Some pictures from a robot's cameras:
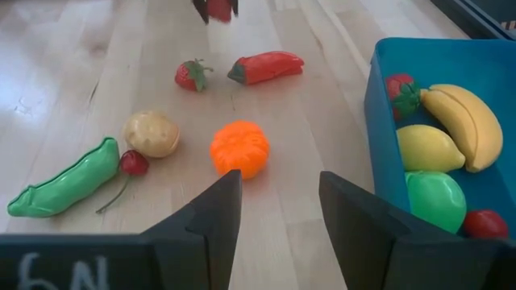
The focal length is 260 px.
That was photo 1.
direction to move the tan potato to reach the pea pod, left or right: left
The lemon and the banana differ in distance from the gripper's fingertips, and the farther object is the banana.
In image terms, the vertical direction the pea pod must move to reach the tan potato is up.
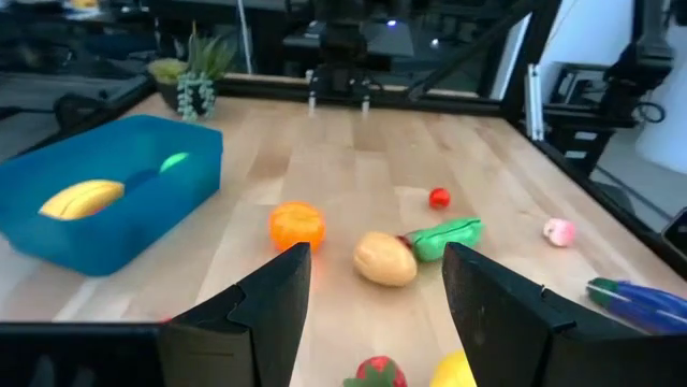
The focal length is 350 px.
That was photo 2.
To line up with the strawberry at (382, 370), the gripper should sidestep right.
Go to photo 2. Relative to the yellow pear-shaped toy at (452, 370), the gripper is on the left.
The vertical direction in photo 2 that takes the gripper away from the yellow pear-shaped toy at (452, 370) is up.
